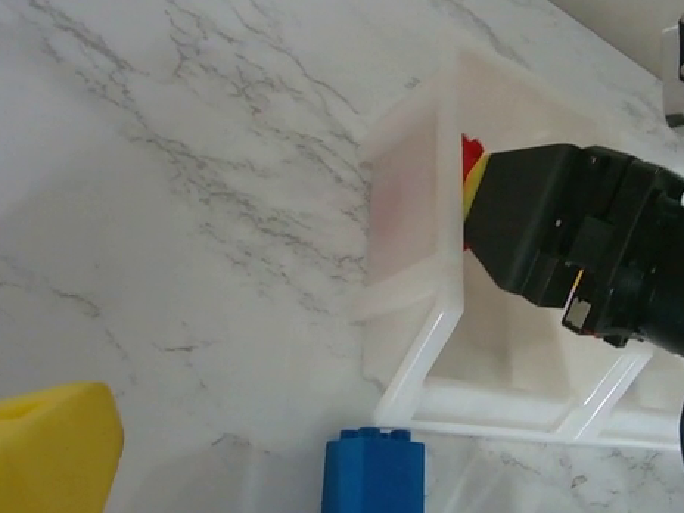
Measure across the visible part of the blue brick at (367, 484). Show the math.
True size: about 4.3 cm
Endpoints: (323, 483), (424, 487)
Size in pixels = sqrt((424 - 323)^2 + (487 - 483)^2) = 101 px
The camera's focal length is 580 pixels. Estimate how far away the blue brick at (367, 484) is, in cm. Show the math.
Distance from the camera = focal length * true size / size in pixels = 580 * 4.3 / 101 = 24.7 cm
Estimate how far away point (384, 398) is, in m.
0.247
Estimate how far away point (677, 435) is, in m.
0.347
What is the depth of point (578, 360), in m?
0.304
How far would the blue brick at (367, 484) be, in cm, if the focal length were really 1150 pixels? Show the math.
Distance from the camera = focal length * true size / size in pixels = 1150 * 4.3 / 101 = 49.0 cm
